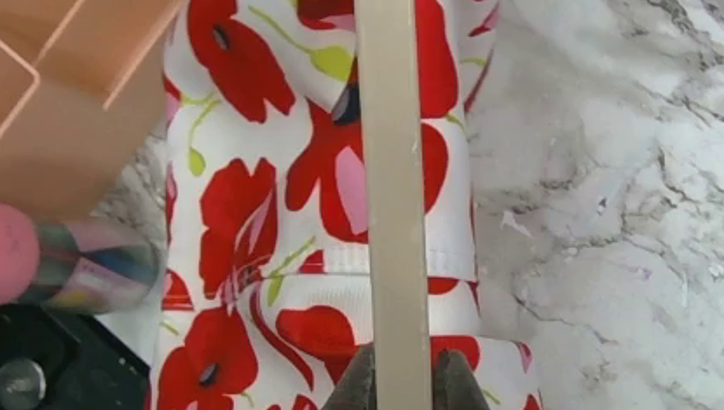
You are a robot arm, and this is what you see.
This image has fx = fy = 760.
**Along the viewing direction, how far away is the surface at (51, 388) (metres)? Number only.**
0.424

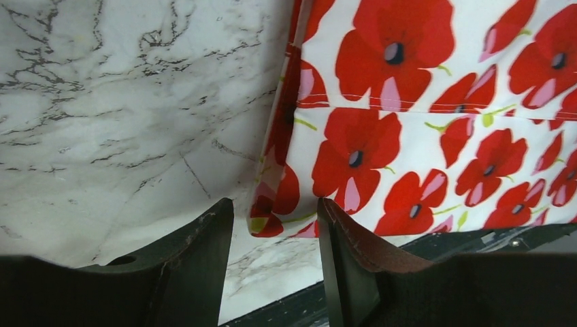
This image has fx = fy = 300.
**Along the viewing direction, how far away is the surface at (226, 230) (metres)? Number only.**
0.126

